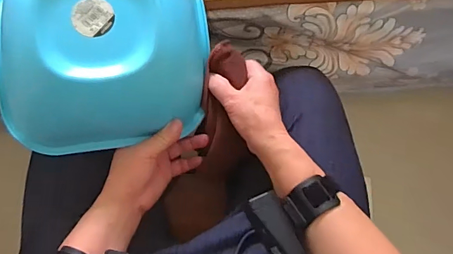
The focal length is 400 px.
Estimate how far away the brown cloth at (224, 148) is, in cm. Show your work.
Edges: (239, 51), (178, 242)
Actual size ≈ 26.5 cm
Apparent size = √((239 − 178)² + (242 − 51)²) = 201 px
Depth = focal length × actual size ÷ apparent size = 400 × 26.5 ÷ 201 = 52.7 cm
